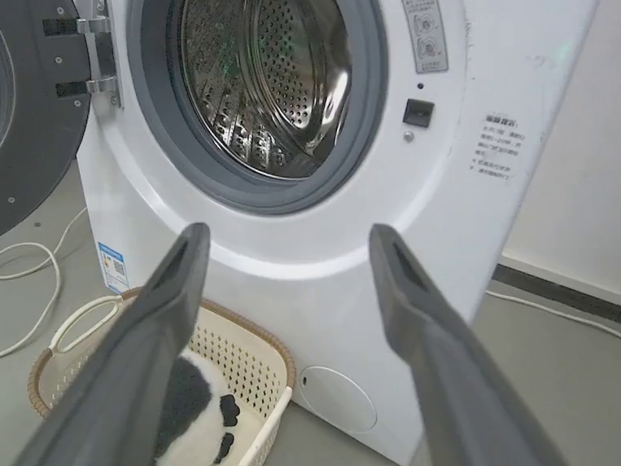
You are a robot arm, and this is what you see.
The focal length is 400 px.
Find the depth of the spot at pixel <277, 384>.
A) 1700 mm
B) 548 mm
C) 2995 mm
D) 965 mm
B) 548 mm
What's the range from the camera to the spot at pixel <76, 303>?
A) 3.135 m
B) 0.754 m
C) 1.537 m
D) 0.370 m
B) 0.754 m
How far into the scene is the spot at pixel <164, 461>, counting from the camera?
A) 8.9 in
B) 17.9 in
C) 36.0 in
B) 17.9 in
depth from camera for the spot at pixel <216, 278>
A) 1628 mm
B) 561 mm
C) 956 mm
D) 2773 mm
B) 561 mm
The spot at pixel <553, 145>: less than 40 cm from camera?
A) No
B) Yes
A) No
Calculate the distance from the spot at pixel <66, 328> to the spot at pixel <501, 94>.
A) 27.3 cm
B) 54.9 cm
B) 54.9 cm
